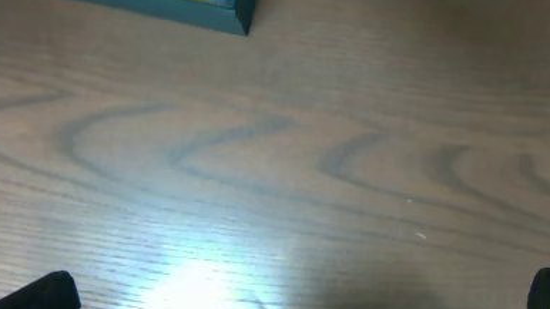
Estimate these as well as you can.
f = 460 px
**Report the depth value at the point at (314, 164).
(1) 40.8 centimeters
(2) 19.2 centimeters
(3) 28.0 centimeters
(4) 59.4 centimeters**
(1) 40.8 centimeters

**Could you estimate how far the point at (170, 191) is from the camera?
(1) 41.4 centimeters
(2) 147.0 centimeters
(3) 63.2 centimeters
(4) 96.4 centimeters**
(1) 41.4 centimeters

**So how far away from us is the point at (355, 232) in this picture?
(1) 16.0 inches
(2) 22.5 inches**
(1) 16.0 inches

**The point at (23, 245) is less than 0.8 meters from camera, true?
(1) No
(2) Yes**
(2) Yes

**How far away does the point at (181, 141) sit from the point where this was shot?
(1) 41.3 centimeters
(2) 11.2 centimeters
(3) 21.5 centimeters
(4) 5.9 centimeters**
(1) 41.3 centimeters

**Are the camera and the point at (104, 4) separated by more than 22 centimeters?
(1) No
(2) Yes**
(2) Yes

